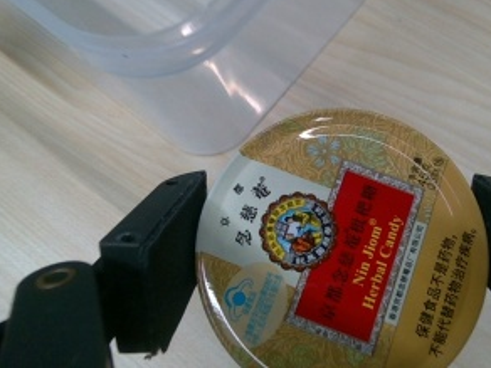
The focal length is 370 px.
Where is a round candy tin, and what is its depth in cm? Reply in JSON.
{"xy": [343, 264], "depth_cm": 7.3}
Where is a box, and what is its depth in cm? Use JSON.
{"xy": [202, 36], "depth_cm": 11.8}
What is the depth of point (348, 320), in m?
0.071
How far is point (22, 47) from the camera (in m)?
0.227
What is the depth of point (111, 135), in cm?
21.0
